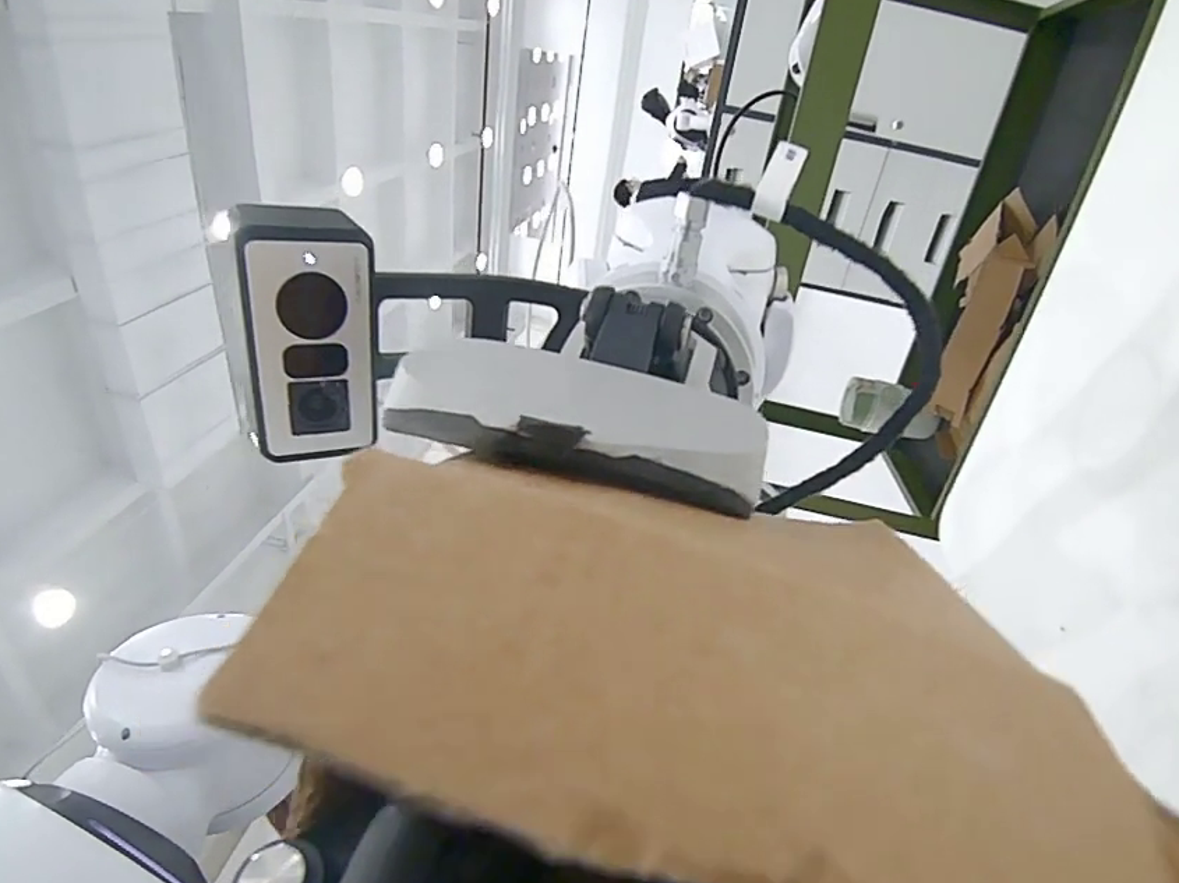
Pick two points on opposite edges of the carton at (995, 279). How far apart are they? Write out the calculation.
Physical size ~ 29.2 cm
Edges: (940, 414), (1026, 203)
Size in pixels = sqrt((1026 - 940)**2 + (414 - 203)**2) = 228 px
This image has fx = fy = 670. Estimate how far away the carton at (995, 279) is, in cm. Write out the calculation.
Distance = focal length * physical size / size in pixels = 670 * 29.2 / 228 = 85.8 cm
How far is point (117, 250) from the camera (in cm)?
362.3
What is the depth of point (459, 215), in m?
6.215
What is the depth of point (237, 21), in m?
3.697
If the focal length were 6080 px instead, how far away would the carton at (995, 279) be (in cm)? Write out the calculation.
Distance = focal length * physical size / size in pixels = 6080 * 29.2 / 228 = 778.7 cm
